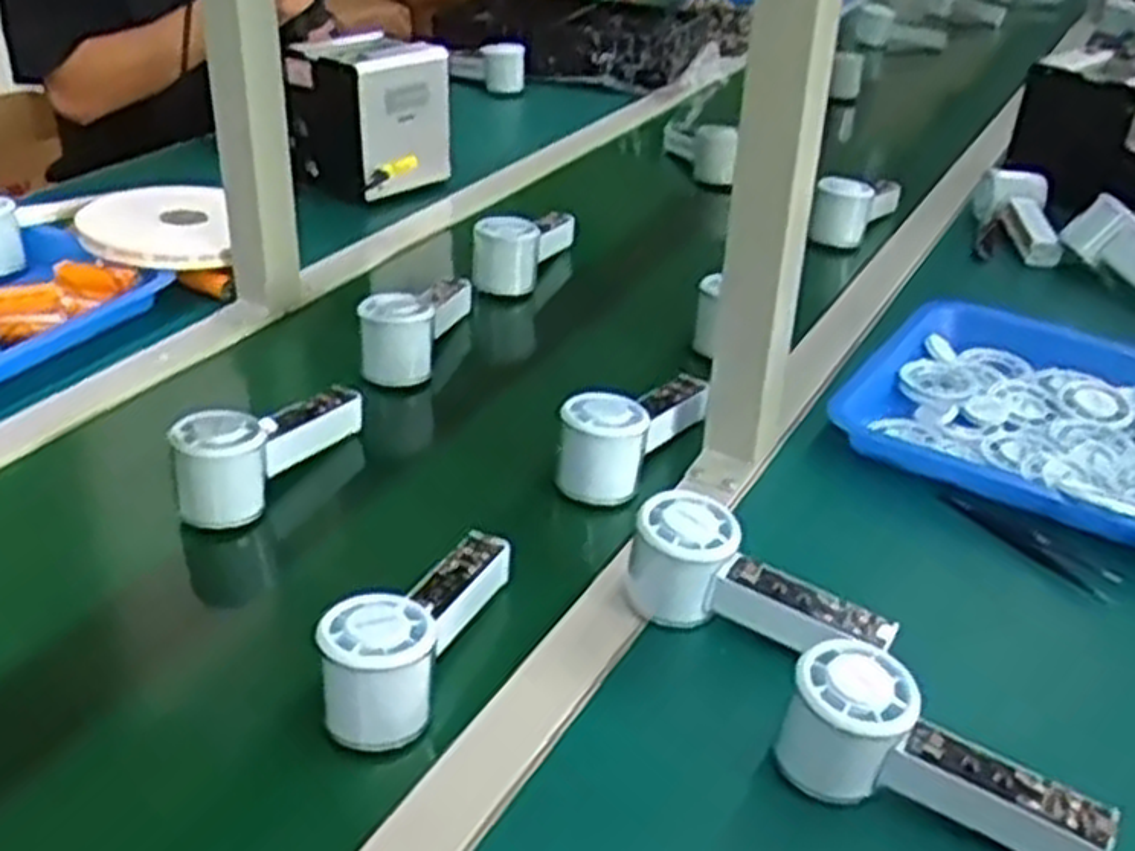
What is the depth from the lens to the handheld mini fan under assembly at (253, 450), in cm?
74.2
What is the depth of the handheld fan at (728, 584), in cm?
62.2
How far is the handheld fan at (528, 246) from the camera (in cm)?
103.9
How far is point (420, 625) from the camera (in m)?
0.584
